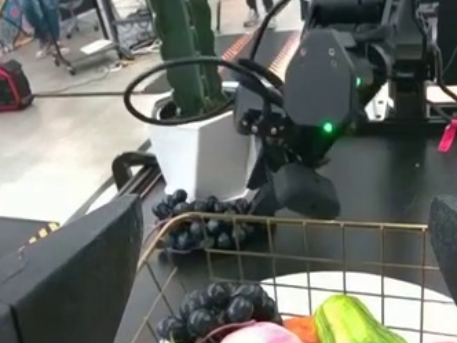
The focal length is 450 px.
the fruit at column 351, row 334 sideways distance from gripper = 57 millimetres to the right
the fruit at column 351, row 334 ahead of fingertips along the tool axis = 130 millimetres
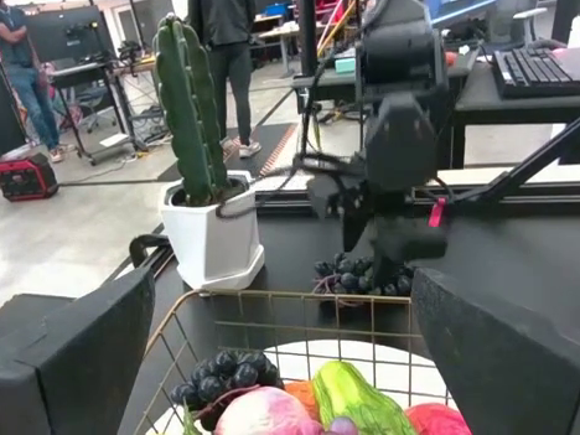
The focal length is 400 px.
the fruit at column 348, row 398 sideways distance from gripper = 60 millimetres to the right
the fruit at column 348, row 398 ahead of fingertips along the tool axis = 125 millimetres
